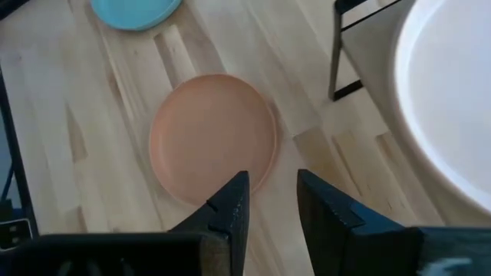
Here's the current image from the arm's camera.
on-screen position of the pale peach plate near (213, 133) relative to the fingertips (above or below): above
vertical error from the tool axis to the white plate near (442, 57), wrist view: up: 0.049m
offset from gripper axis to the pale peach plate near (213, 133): left: 0.064m, then down: 0.065m
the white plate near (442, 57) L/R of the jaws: right
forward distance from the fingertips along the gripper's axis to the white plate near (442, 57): 0.083m
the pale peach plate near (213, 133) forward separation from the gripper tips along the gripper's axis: 0.246m
